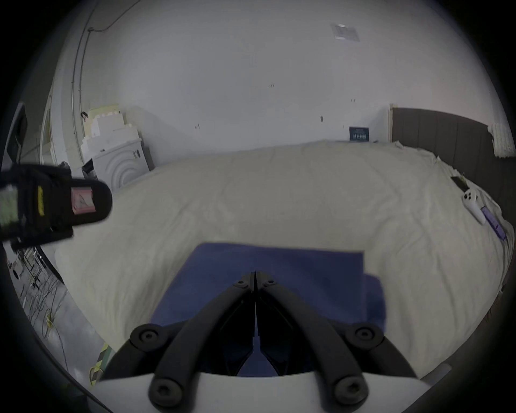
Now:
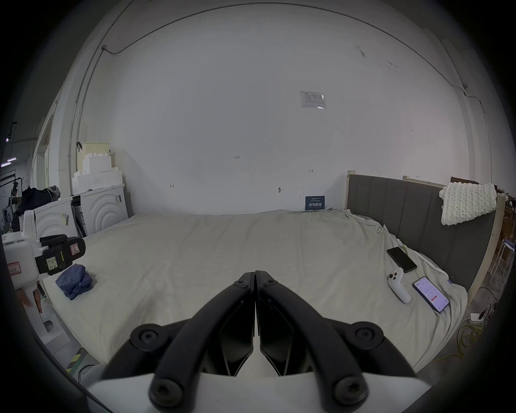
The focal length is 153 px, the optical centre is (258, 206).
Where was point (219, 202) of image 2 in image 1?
[254, 135]
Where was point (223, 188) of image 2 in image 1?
[258, 120]
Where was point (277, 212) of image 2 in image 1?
[322, 141]
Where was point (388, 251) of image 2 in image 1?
[451, 178]
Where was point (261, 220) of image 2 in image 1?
[310, 147]
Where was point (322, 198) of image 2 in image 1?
[366, 129]
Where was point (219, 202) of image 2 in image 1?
[254, 136]
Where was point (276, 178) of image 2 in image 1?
[317, 105]
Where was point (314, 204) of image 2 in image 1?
[358, 135]
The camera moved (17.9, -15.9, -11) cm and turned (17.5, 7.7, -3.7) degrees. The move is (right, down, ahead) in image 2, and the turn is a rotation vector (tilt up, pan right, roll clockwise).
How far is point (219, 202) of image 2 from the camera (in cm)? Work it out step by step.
Match in image 1: (254, 136)
Lens distortion: too large to triangulate
Depth by eye ≈ 129.0 cm
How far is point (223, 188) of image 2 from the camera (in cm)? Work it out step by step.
Match in image 1: (258, 120)
Lens distortion: too large to triangulate
Depth by eye ≈ 126.4 cm
